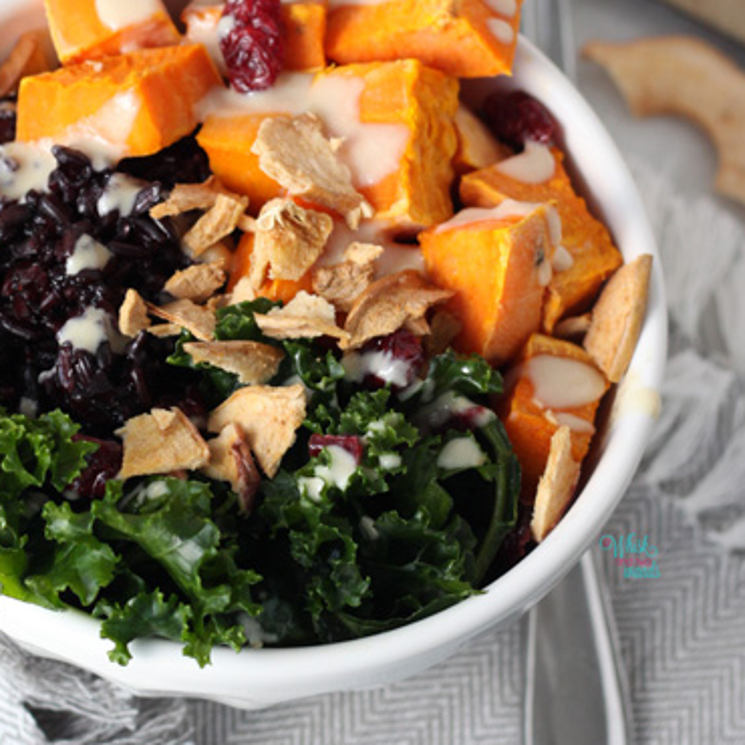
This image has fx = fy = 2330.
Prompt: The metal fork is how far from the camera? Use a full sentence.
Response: Along the camera's viewing axis, the metal fork is 439 mm out.

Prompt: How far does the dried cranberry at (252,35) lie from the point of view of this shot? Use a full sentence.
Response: The distance between the lens and the dried cranberry at (252,35) is 411 mm.

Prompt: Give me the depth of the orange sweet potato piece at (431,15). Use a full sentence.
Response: The camera is separated from the orange sweet potato piece at (431,15) by 409 mm.

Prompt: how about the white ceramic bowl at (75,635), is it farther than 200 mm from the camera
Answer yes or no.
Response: yes

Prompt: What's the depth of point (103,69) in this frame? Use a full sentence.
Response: The range from the camera to point (103,69) is 409 mm.

